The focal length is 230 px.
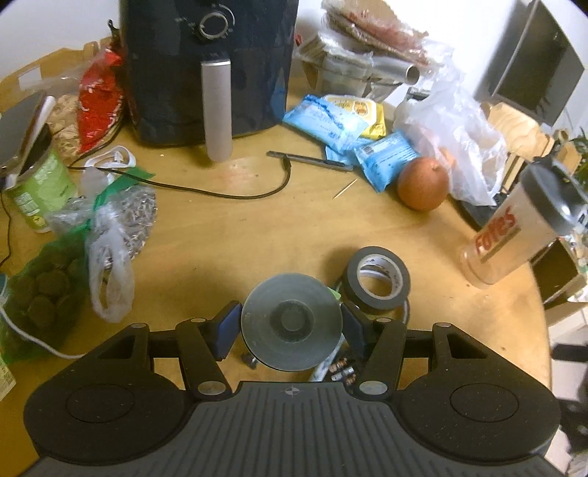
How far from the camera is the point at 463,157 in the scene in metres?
0.272

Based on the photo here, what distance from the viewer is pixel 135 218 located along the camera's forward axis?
8.17 inches

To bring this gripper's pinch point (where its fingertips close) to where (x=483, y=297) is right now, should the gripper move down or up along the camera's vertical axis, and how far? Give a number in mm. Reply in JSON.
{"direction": "down", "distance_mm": 43}

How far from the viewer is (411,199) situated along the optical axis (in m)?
0.283

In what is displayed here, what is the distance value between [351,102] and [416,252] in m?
0.235

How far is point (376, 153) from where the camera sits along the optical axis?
294mm

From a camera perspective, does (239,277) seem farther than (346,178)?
No

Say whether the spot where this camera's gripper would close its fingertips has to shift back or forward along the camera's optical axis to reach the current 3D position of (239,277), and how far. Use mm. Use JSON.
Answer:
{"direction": "forward", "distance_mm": 86}

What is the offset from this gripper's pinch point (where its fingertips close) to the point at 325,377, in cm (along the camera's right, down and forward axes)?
(2.7, 7.6, 3.9)

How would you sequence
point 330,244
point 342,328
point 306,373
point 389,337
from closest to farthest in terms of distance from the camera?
1. point 389,337
2. point 342,328
3. point 306,373
4. point 330,244

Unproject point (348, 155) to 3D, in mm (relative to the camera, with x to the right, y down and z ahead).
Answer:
(74, -111, 307)

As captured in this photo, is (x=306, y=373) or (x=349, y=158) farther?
(x=349, y=158)

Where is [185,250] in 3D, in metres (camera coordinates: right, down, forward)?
(-0.102, 0.012, 0.219)

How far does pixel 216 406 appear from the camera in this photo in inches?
1.93

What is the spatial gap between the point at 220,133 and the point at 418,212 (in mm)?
270

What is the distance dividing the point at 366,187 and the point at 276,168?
119 millimetres

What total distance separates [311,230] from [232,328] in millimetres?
162

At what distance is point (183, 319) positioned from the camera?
186 mm

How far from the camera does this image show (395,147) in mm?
302

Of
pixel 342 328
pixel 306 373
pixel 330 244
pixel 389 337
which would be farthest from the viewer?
pixel 330 244

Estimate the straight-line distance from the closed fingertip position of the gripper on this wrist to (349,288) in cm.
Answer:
9.4

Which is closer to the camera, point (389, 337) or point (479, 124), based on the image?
point (389, 337)

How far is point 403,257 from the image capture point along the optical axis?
0.255 m

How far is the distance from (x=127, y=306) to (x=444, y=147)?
0.426 meters

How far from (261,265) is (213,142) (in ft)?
0.503

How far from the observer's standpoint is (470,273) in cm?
24.4

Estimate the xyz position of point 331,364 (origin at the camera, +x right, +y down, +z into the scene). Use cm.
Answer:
(3.1, 10.2, 17.5)
